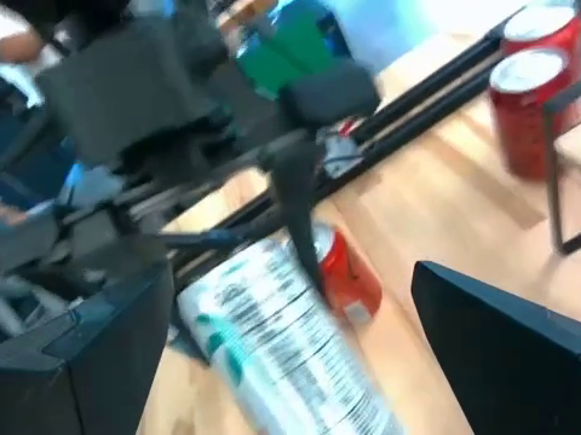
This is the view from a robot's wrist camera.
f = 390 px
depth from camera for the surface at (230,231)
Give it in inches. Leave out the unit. 22.9
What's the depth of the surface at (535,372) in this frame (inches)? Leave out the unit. 2.7
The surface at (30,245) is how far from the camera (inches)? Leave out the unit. 6.3
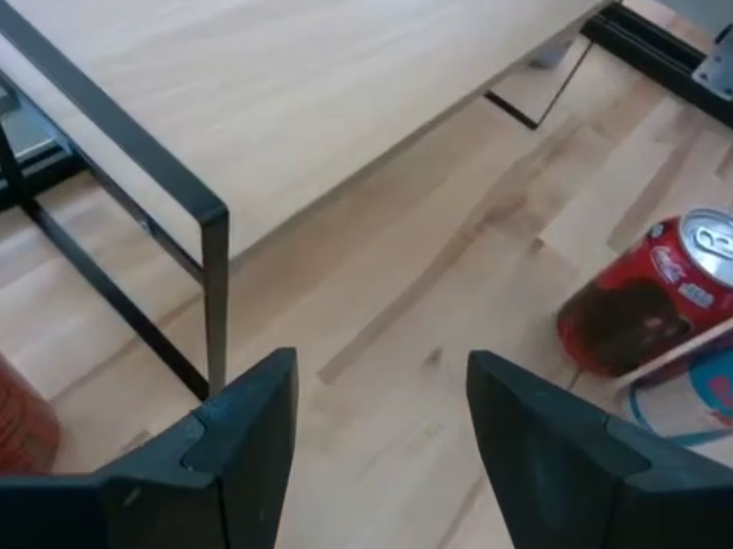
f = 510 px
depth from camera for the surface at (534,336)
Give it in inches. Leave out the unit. 14.8
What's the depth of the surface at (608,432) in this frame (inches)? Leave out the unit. 2.8
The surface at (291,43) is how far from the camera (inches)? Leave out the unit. 10.2
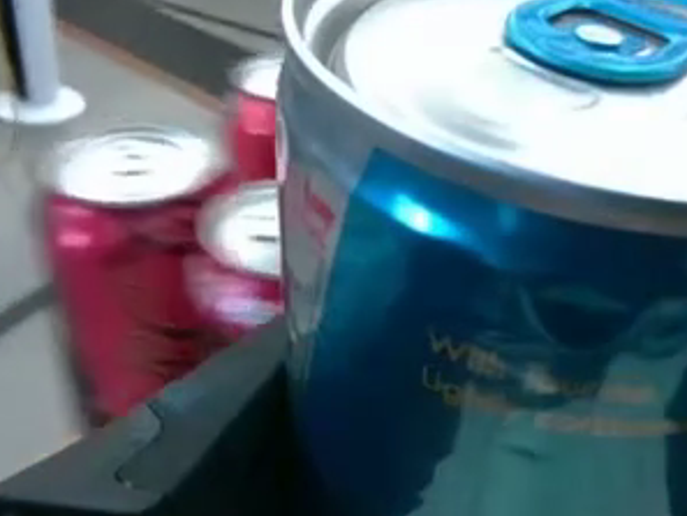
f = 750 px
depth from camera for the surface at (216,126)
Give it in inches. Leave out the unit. 101.1
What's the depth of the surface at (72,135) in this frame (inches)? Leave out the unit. 97.3
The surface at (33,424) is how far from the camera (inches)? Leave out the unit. 61.7
